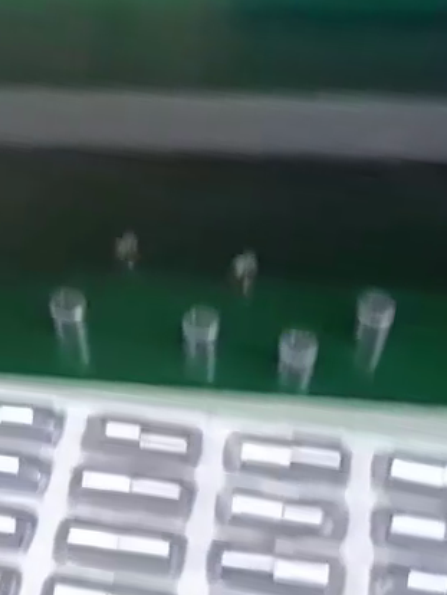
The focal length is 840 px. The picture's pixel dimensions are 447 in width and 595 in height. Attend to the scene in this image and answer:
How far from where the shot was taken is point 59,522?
0.575 meters

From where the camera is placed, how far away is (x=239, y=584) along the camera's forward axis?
1.797 ft

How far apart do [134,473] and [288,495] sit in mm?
111

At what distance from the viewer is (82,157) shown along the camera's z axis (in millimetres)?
764

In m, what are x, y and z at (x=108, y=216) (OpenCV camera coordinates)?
(-0.107, -0.074, 0.775)

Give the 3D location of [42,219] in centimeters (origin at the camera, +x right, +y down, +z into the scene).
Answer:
(-16.7, -7.2, 76.4)

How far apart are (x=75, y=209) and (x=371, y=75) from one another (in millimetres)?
847

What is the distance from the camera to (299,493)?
1.947ft

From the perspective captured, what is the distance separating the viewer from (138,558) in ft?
1.829

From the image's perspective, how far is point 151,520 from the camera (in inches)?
22.74

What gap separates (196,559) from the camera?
1.854 ft

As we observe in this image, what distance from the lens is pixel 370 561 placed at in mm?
570

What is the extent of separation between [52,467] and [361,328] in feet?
0.926

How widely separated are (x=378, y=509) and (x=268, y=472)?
8.1cm

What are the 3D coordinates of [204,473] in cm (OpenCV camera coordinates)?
(-1.4, 12.8, 60.2)

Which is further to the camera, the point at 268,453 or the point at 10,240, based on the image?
the point at 10,240

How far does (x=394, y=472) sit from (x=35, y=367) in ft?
1.151

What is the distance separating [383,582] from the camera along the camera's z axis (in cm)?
56.3

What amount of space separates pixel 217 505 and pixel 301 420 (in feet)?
0.373
